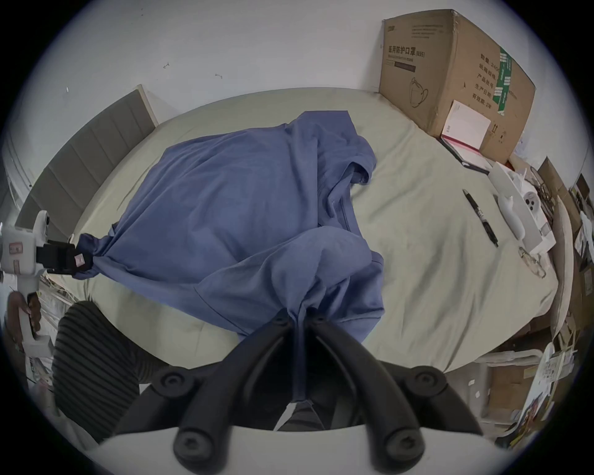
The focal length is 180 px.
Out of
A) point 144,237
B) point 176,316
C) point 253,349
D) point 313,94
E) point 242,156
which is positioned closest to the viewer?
point 253,349

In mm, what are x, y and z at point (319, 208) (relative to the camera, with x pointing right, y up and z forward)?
(31, 40, 237)

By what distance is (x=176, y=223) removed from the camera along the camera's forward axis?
0.252 meters

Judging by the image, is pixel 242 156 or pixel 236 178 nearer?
pixel 236 178

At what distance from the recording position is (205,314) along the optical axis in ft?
0.548

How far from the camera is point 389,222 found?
9.16 inches

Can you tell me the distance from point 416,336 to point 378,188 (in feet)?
0.755

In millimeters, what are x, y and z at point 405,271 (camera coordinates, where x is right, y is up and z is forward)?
(139, -42, 195)

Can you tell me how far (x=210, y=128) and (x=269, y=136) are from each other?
1.029 feet

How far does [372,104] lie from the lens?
21.56 inches

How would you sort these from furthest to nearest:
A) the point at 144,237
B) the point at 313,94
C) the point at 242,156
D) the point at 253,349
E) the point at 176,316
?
the point at 313,94
the point at 242,156
the point at 144,237
the point at 176,316
the point at 253,349

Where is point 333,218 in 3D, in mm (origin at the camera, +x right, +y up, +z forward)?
(48, 26, 227)

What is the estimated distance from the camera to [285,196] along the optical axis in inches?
9.94

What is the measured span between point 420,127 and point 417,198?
439 mm

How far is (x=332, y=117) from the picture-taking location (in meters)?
0.346

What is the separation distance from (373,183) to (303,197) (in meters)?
0.131

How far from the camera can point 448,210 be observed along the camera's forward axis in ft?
0.778

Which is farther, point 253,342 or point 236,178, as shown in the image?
point 236,178

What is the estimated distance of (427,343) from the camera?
0.145m

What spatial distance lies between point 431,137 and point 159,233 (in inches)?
29.75

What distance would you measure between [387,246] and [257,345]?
0.669 ft

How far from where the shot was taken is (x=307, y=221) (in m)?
0.223

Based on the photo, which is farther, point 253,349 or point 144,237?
point 144,237
